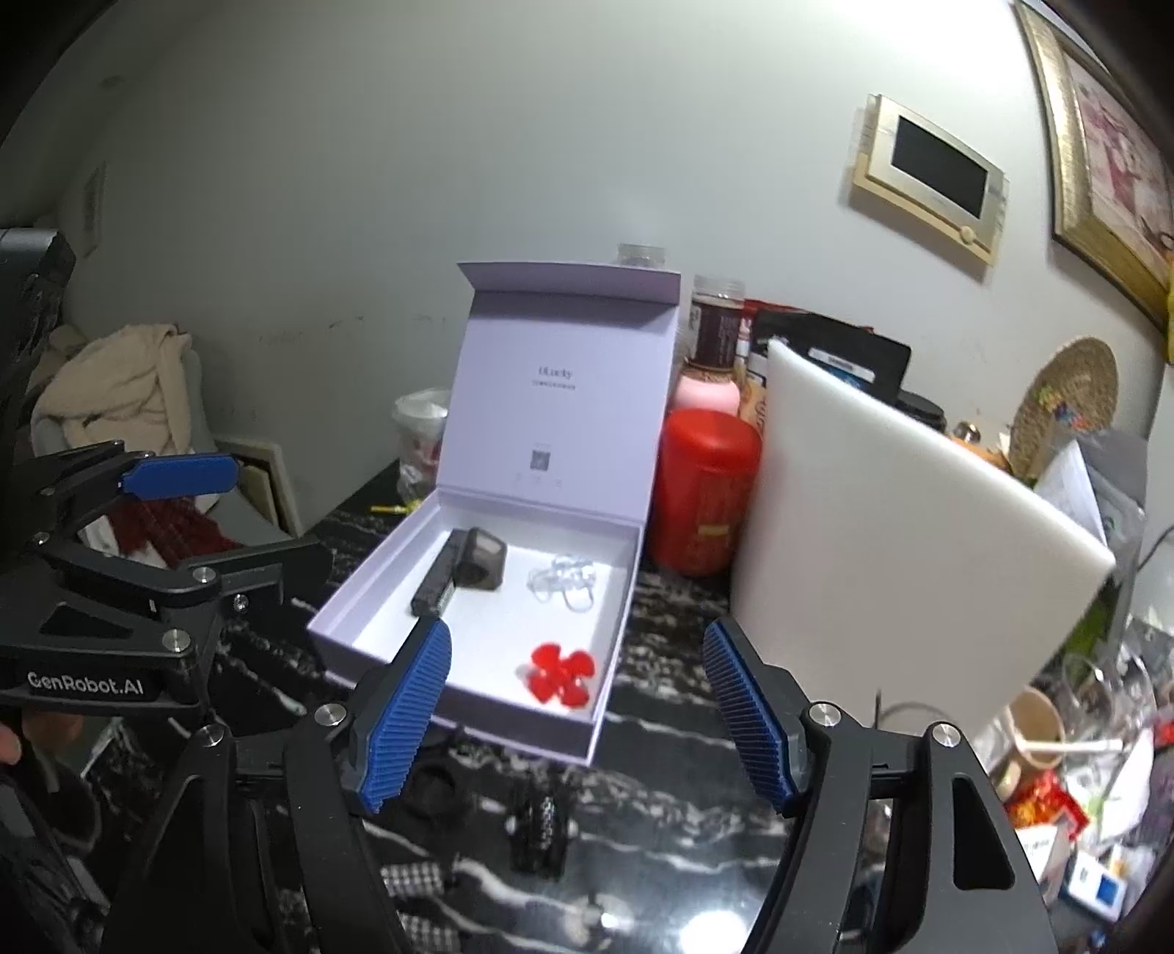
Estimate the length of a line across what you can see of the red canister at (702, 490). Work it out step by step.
Physical span ≈ 16.4 cm
Edges: (687, 574), (717, 412)
Span in pixels = √((717 − 687)² + (574 − 412)²) = 165 px
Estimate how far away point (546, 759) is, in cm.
27.6
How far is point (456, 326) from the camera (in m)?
0.625
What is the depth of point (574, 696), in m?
0.308
